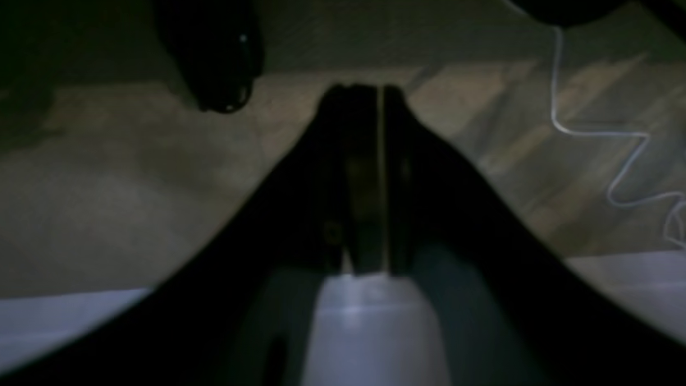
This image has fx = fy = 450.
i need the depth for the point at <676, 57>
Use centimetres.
That's 56.9 centimetres.
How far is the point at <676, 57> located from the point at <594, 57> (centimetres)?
Around 12.4 centimetres.
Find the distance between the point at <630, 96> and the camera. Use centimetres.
Depth: 61.5 centimetres.
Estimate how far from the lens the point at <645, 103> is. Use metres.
Maybe 0.628 metres.
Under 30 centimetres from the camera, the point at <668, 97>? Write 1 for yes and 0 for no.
0
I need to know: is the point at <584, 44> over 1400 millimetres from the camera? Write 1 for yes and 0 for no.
0
